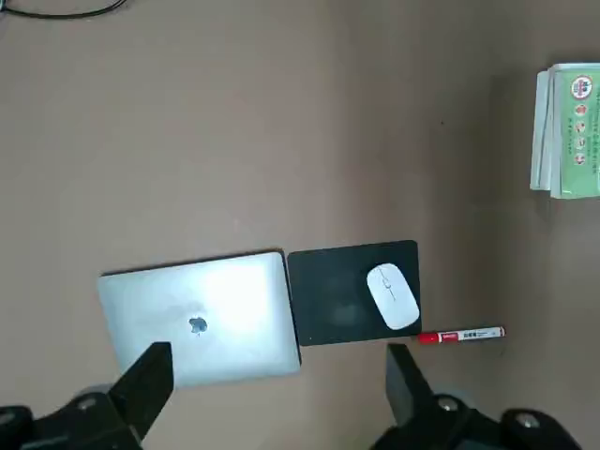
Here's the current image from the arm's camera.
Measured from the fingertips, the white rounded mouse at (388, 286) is 17 inches away.
